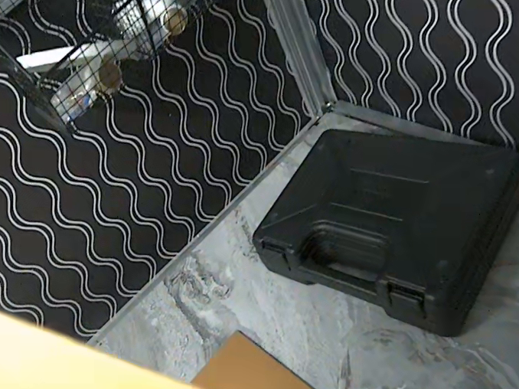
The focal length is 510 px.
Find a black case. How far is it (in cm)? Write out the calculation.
Location: (395, 224)
Opposite edges: (294, 173), (498, 252)
Apparent size = √((498 − 294)² + (252 − 173)²) = 219 px
True size ≈ 23.5 cm
Depth = focal length × true size / apparent size = 510 × 23.5 / 219 = 54.7 cm
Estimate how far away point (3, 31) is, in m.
0.563
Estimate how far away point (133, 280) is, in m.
0.790
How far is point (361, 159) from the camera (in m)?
0.607
